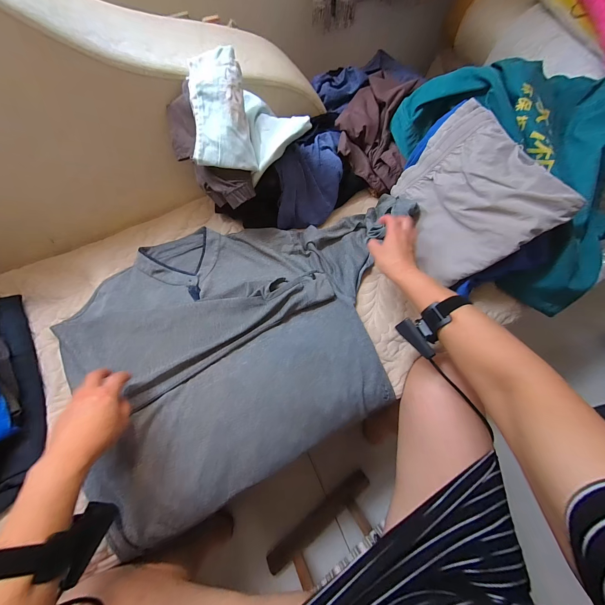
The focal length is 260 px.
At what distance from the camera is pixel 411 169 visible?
561 mm

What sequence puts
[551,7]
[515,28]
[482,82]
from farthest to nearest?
[515,28] → [551,7] → [482,82]

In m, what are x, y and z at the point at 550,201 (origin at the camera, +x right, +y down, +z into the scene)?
(0.415, -0.169, 0.434)

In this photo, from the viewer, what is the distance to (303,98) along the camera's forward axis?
0.587 m

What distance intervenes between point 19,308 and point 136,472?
39.9cm

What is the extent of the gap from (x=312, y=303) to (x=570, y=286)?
1.657ft

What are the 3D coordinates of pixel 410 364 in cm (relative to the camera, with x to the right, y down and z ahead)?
(20.5, 11.8, 49.3)

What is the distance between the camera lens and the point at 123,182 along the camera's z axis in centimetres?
54.4

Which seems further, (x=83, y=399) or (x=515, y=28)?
(x=515, y=28)

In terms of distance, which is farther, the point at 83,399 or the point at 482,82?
the point at 482,82

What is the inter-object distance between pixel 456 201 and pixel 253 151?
399mm

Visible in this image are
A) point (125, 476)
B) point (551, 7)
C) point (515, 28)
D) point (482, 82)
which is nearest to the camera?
point (125, 476)

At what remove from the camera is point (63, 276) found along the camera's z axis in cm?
53.2

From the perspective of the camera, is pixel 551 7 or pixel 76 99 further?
pixel 551 7

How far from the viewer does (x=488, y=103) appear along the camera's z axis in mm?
502

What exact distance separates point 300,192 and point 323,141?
0.466 ft

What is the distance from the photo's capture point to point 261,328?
1.619 ft

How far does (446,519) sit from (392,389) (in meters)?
0.187

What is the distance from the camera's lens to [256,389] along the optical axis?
1.491 ft

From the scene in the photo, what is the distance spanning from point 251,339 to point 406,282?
0.292 meters

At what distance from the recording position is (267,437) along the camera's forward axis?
0.437 m

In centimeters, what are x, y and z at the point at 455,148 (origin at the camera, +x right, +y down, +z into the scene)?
(29.5, -29.7, 50.1)

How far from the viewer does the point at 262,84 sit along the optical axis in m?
0.533
